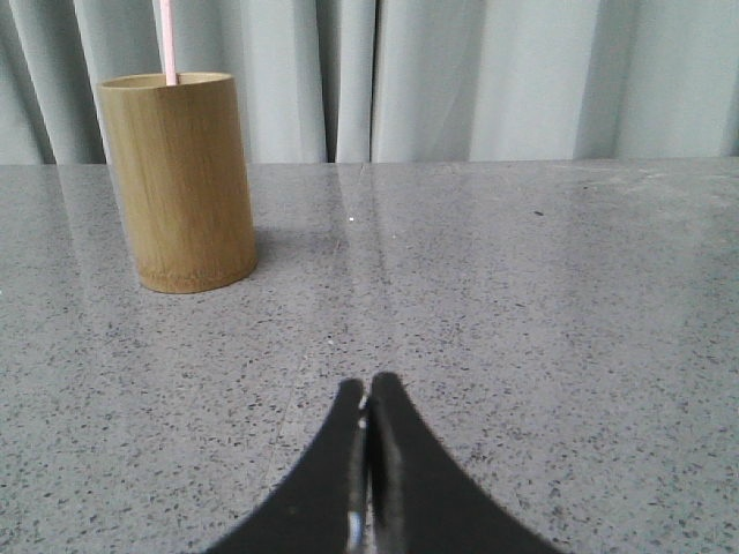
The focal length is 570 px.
(1) what depth is the surface at column 282, row 404 at
[m] Format: JSON
Solution: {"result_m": 0.262}
(2) What's the distance to the surface at column 278, row 253 from the camera position? [m] Format: JSON
Solution: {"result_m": 0.425}
(3) Guess how far the surface at column 440, row 502 is from the lens. [m] Format: JSON
Solution: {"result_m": 0.070}
(4) How far away from the viewer does the surface at column 462, row 197 sit? [m] Format: JSON
Solution: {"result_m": 0.538}
(5) Can you tell if the surface at column 300, row 521 is more than 0.04 metres away from the camera? Format: JSON
Solution: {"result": true}
